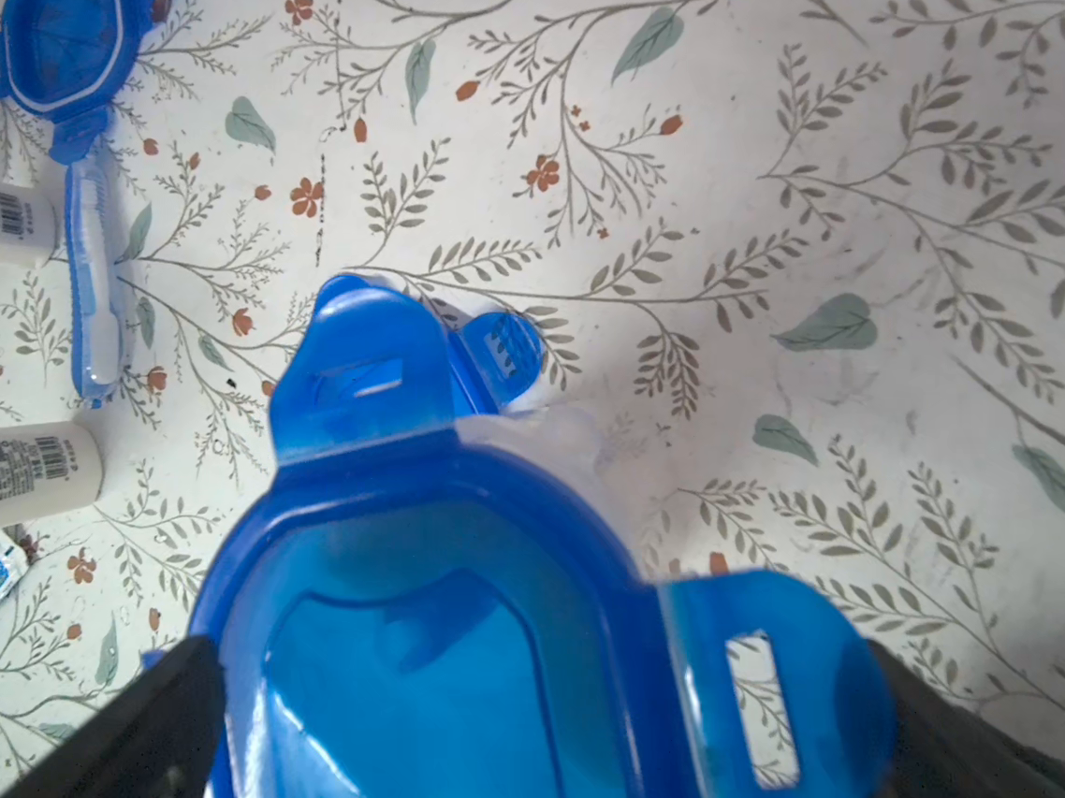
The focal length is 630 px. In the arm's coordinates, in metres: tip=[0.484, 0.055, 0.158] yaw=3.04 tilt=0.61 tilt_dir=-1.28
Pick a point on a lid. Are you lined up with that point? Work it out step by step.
Lid: at (484, 727)
Where the gripper would land if lowered vertically: (534, 678)
Error right in the image ≈ -0.006 m
Error up in the image ≈ -0.006 m
Image right, in the arm's axes = (cos(yaw), sin(yaw)) = (cos(3.04), sin(3.04)) = (-0.995, 0.101)
Image up, in the arm's axes = (-sin(yaw), cos(yaw)) = (-0.101, -0.995)
Move = error right × image right + error up × image up = -0.006 × (-0.995, 0.101) + (-0.006) × (-0.101, -0.995) = (0.007, 0.005) m
New position = tip + move = (0.484, 0.055) + (0.007, 0.005) = (0.491, 0.060) m
Distance to move = √(0.007² + 0.005²) = 0.009 m
Lined up (within 0.02 m)? 0.009 < 0.02, so yes
